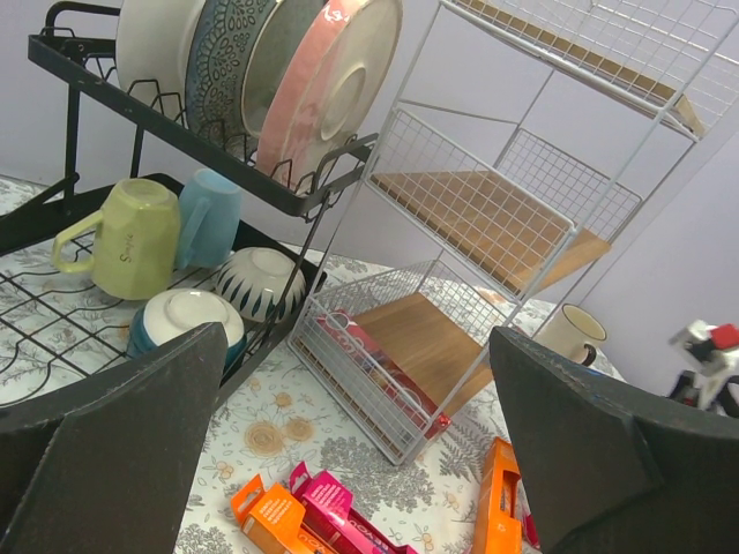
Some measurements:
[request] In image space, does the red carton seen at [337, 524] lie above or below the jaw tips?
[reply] Below.
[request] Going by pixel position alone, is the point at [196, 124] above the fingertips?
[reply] Yes.
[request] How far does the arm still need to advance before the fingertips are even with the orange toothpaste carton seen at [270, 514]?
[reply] Approximately 0.5 centimeters.
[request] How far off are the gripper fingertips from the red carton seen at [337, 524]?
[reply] Approximately 29.4 centimeters.
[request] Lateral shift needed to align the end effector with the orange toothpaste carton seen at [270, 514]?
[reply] Left 7.1 centimeters.
